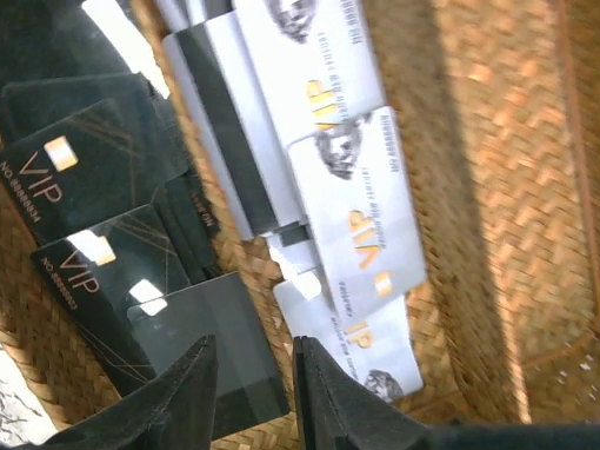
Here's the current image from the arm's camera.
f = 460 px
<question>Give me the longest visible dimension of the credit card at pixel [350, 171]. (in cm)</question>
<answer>approx. 8.1 cm</answer>
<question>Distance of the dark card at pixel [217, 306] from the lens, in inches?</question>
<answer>approx. 8.0 in</answer>
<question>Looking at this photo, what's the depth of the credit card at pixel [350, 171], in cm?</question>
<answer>approx. 18.8 cm</answer>
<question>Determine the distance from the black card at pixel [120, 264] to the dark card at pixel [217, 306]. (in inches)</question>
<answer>approx. 1.7 in</answer>
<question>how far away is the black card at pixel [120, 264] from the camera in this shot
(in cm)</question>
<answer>approx. 19.1 cm</answer>
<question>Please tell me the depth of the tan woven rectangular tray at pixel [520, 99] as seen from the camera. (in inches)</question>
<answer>approx. 8.0 in</answer>
